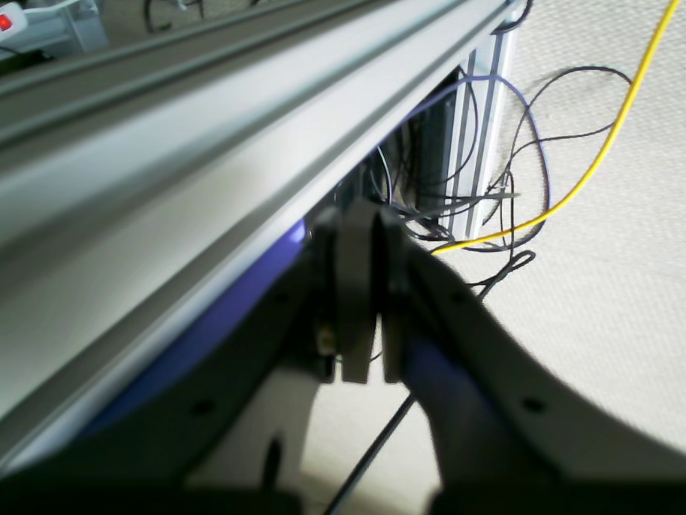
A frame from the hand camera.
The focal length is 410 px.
the aluminium frame rail seen at (x=115, y=138) observed depth:
0.09 m.
point (x=421, y=268) observed depth:
0.09 m.
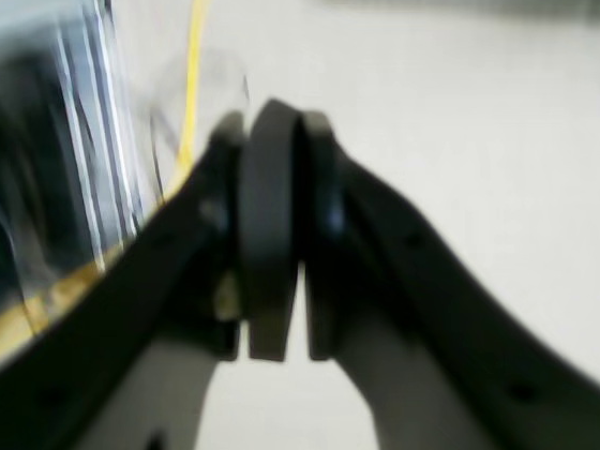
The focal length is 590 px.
point (x=4, y=443) observed depth:
0.05 m.
point (x=441, y=360) observed depth:
0.06 m.
